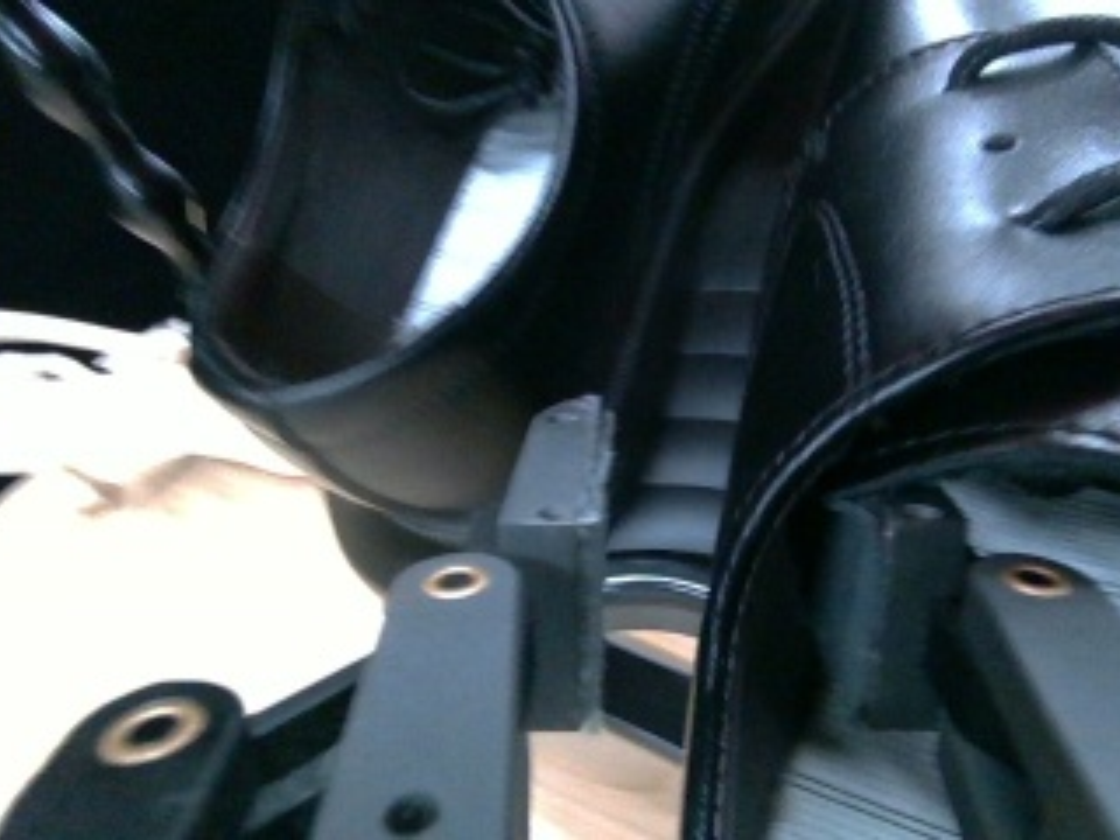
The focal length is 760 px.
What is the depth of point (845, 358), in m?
0.079
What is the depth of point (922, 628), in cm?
7.5
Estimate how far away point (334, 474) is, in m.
0.144
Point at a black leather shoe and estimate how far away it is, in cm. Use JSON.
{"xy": [495, 299], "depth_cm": 13.3}
